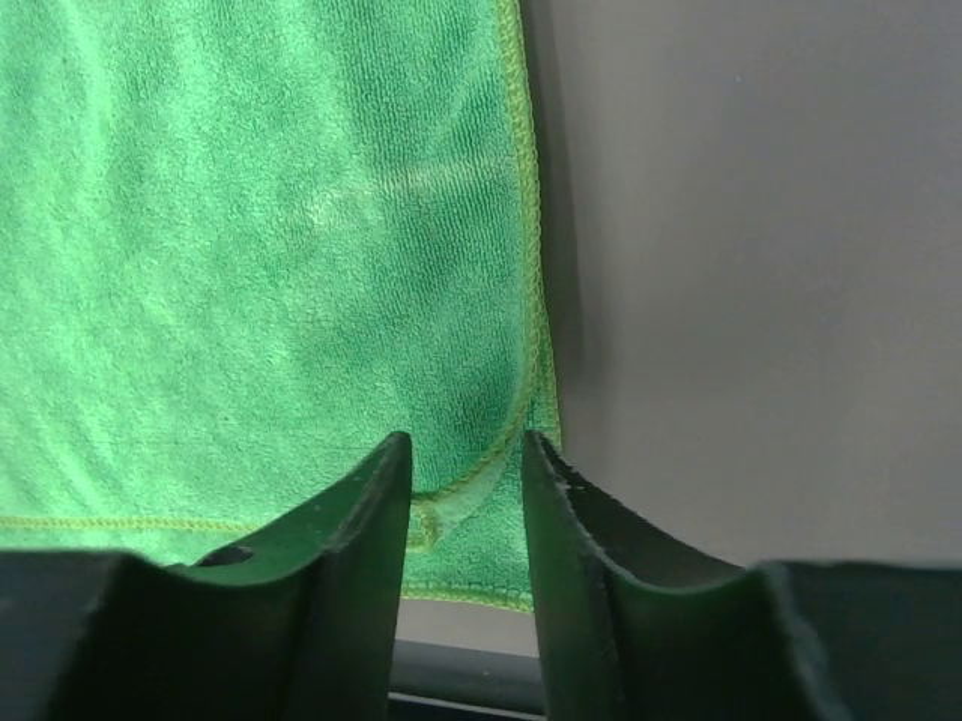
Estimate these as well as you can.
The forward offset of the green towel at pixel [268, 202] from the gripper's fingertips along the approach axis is 6.4cm.
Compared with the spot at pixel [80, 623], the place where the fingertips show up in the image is higher.
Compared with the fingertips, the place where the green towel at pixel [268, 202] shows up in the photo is higher.
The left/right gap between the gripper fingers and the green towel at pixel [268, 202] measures 5.7cm to the left.
